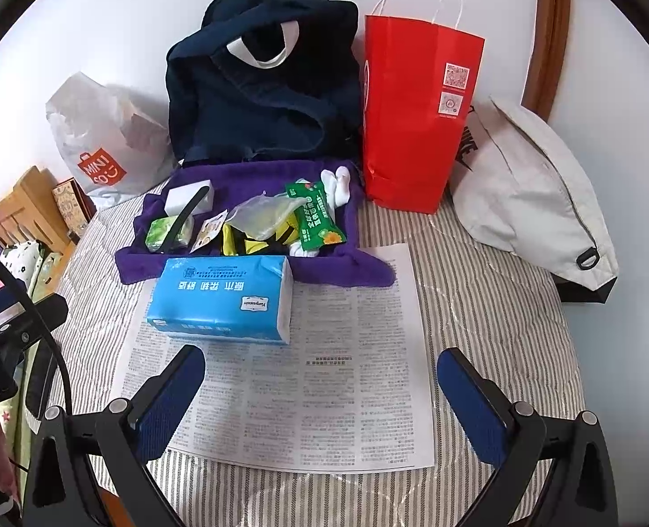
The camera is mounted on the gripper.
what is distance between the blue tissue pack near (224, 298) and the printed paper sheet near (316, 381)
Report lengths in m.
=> Looks like 0.125 m.
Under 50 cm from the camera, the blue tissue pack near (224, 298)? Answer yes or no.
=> yes
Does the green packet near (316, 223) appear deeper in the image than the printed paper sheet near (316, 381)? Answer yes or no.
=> yes
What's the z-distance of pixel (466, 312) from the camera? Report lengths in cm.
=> Estimated at 30.0 cm.
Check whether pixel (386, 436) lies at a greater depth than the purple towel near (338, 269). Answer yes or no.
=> no
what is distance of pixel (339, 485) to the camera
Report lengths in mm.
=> Close to 198 mm.
